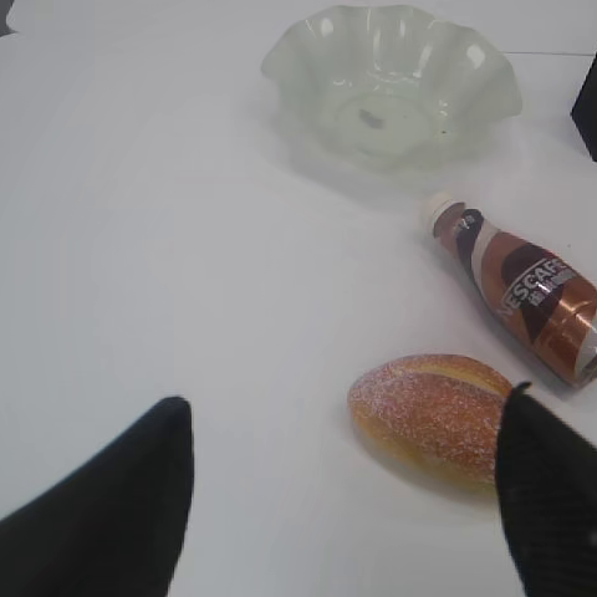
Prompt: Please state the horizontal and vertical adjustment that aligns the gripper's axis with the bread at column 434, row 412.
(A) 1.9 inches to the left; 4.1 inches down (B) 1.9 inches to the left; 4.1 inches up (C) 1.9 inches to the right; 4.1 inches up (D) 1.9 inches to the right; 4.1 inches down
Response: D

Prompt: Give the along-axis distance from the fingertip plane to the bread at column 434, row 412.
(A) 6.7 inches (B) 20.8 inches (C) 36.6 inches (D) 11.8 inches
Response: A

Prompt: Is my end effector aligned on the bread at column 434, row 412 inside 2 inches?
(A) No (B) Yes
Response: A

